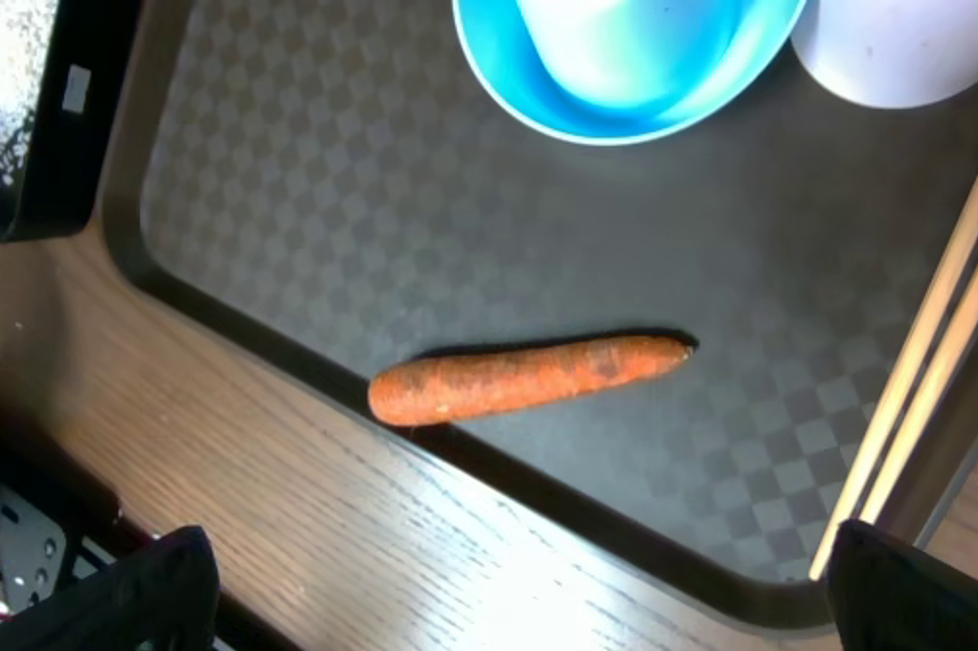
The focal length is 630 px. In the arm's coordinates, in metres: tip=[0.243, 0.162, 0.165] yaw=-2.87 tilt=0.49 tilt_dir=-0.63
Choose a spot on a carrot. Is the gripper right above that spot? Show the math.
Carrot: at (438, 389)
Where the gripper would land: (644, 413)
Gap right in the image ≈ -0.079 m
Gap up in the image ≈ 0.010 m
Image right, in the arm's axes = (cos(yaw), sin(yaw)) = (cos(-2.87), sin(-2.87)) = (-0.963, -0.268)
Image up, in the arm's axes = (-sin(yaw), cos(yaw)) = (0.268, -0.963)
Move = gap right × image right + gap up × image up = -0.079 × (-0.963, -0.268) + 0.010 × (0.268, -0.963) = (0.079, 0.012) m
Goal = tip + move = (0.243, 0.162) + (0.079, 0.012) = (0.322, 0.174) m
Distance to move = √(0.079² + 0.012²) = 0.080 m
Lined up (within 0.02 m)? 0.080 ≥ 0.02, so no
